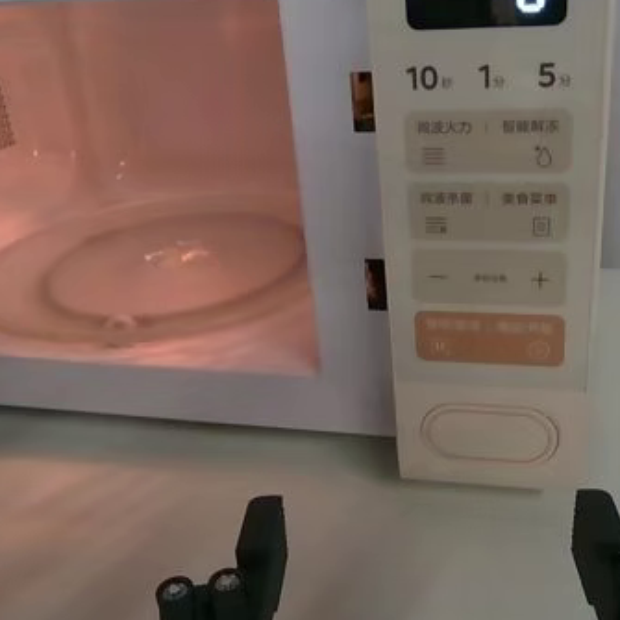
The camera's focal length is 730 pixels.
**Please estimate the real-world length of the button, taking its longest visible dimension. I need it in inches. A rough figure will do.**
2

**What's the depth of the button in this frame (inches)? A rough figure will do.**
12

